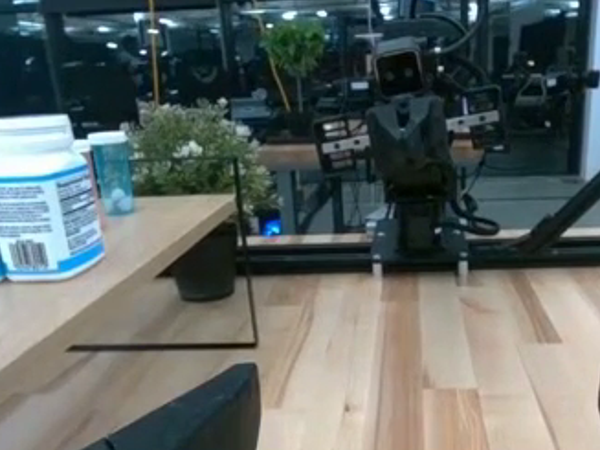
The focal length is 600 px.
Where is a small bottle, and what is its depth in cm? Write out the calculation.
Location: (35, 177)
Opposite edges: (27, 118), (54, 279)
Apparent size = √((54 − 27)² + (279 − 118)²) = 163 px
True size ≈ 8.3 cm
Distance from the camera = focal length × true size / apparent size = 600 × 8.3 / 163 = 30.6 cm
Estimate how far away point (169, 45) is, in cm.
311.7
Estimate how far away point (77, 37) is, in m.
3.135
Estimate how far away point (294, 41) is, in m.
2.266
